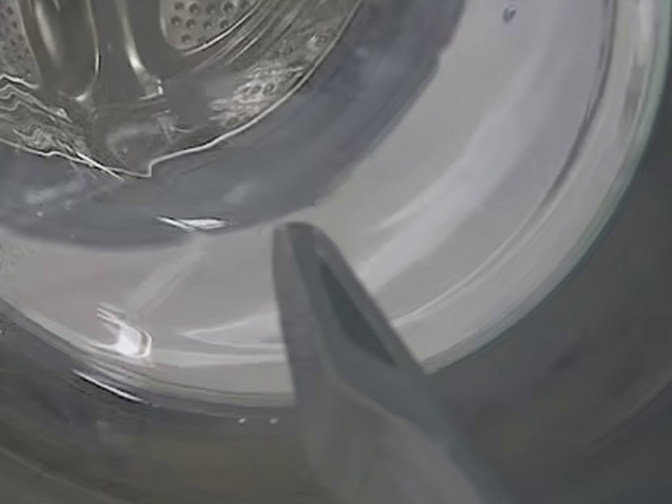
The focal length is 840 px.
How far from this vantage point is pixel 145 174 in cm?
47.0

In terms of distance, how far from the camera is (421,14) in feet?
1.521

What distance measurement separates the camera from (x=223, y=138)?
47.9 cm

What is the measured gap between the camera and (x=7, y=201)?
17.09 inches
